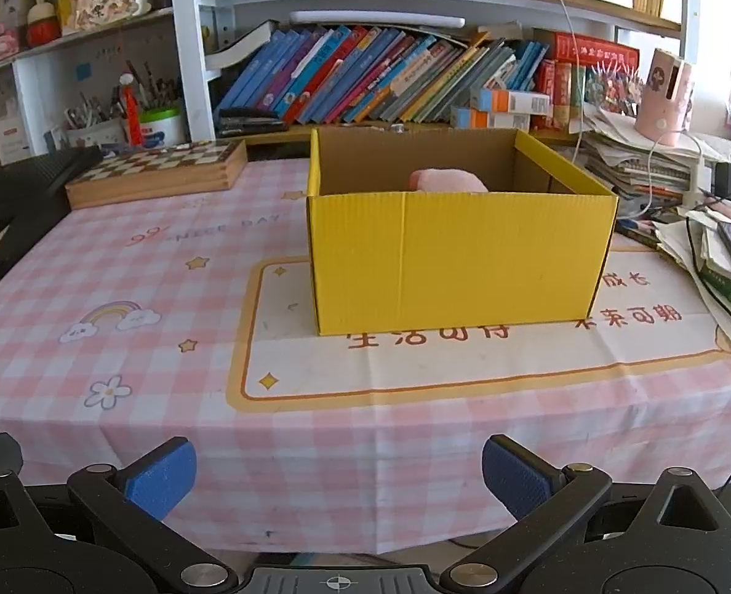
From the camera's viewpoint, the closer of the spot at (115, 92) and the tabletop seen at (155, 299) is the tabletop seen at (155, 299).
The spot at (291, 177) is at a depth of 69 centimeters.
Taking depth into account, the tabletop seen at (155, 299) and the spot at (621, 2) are 90 centimeters apart.
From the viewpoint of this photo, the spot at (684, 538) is 5 centimeters away.
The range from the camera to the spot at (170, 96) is 88 centimeters.
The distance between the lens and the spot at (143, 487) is 9 centimeters.
